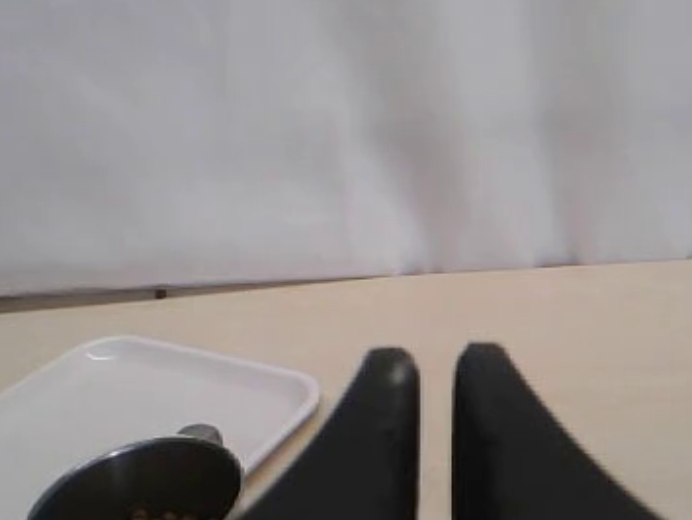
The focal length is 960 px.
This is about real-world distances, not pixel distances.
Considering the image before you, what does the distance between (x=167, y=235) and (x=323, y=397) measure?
0.573ft

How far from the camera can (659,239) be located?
2.155 ft

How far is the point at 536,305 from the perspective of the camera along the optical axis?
62.6 cm

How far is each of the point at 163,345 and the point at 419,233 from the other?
18.3cm

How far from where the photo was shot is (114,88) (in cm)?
60.2

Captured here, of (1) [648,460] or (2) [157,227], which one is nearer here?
(1) [648,460]

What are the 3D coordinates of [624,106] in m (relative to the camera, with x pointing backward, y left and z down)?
(-0.609, -0.180, -0.099)

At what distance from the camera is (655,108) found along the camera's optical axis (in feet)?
2.001

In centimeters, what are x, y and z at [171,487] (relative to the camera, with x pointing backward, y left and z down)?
(-41.7, 7.3, 9.5)

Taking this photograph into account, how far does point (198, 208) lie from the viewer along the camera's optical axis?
2.108 feet

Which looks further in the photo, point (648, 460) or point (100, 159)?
point (100, 159)

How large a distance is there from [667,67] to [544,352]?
0.198 metres

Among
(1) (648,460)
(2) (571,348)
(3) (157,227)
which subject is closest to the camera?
(1) (648,460)

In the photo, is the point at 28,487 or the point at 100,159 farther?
the point at 100,159

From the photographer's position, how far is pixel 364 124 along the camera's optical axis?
0.616 metres

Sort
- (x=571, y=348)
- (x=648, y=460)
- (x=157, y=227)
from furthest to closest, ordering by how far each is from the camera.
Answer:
(x=157, y=227), (x=571, y=348), (x=648, y=460)

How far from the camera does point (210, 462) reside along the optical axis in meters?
0.409

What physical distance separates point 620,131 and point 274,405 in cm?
28.3

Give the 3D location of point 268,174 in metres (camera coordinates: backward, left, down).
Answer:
(-0.632, 0.050, -0.056)

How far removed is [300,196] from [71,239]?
153 mm

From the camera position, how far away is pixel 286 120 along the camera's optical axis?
0.613 meters

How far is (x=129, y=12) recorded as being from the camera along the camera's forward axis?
58.0 centimetres

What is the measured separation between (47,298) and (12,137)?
12.8 centimetres
